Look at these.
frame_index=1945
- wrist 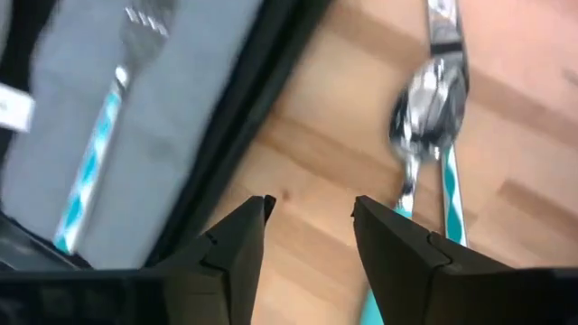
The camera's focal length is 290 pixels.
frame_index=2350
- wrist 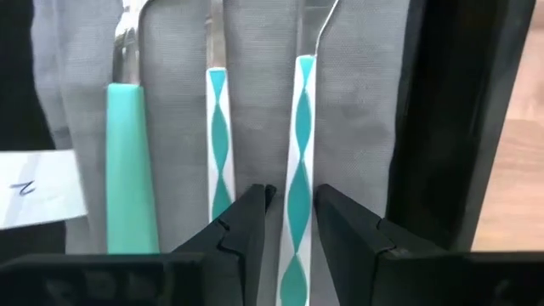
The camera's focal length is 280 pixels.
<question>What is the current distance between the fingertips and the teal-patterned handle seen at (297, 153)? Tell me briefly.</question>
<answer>Something like 20 mm.</answer>
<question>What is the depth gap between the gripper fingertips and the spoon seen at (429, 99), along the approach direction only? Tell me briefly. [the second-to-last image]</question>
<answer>That'd be 78 mm.</answer>
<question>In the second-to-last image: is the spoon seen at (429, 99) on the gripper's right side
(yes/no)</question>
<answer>Yes</answer>
